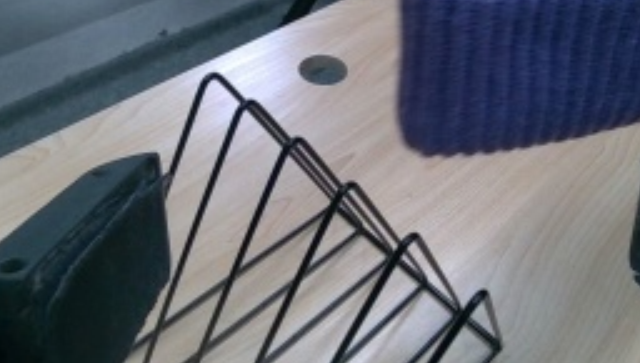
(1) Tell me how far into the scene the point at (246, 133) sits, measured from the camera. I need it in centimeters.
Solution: 47.6 cm
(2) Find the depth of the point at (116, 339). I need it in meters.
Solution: 0.080 m
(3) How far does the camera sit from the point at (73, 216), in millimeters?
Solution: 72 mm
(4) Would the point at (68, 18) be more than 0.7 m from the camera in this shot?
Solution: yep
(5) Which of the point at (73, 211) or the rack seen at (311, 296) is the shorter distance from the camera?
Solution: the point at (73, 211)
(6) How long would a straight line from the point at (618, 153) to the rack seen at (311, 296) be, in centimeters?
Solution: 31.6 cm
